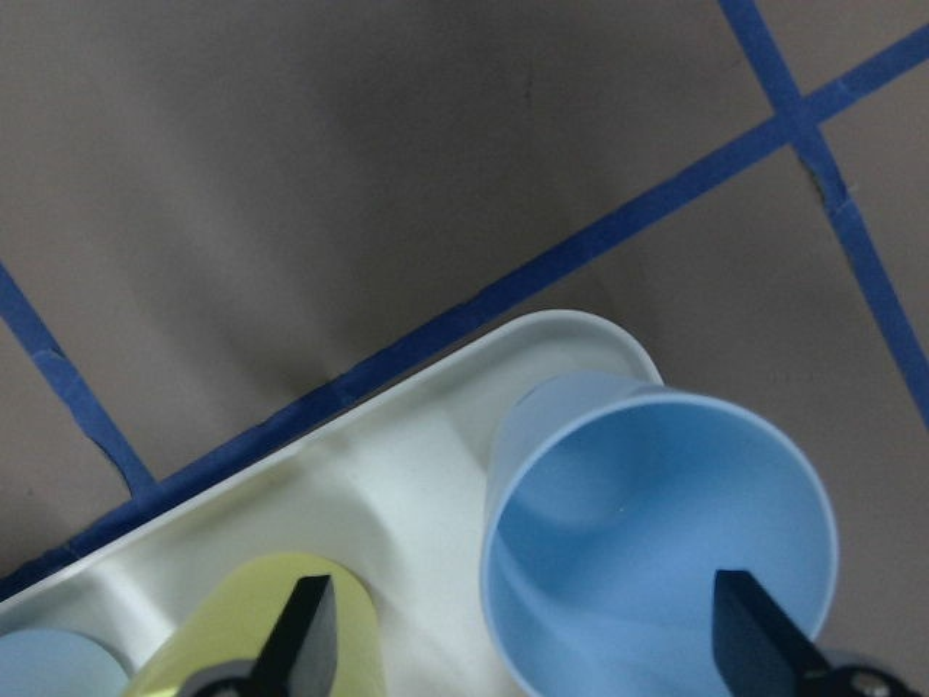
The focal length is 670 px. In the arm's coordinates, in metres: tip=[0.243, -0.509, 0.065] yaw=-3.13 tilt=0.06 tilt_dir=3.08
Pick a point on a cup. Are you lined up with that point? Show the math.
Cup: pixel (630, 487)
Going straight down, the gripper lands at: (516, 577)
Error right in the picture ~ 0.044 m
Error up in the picture ~ 0.004 m
Picture right, in the arm's axes = (cos(yaw), sin(yaw)) = (cos(-3.13), sin(-3.13)) = (-1.000, -0.012)
Picture up, in the arm's axes = (-sin(yaw), cos(yaw)) = (0.012, -1.000)
Move = error right * picture right + error up * picture up = 0.044 * (-1.000, -0.012) + 0.004 * (0.012, -1.000) = (-0.044, -0.005) m
New position = tip + move = (0.243, -0.509) + (-0.044, -0.005) = (0.199, -0.514) m
Length of the move = sqrt((-0.044)**2 + (-0.005)**2) = 0.044 m
Lined up (within 0.02 m)? 0.044 >= 0.02, so no
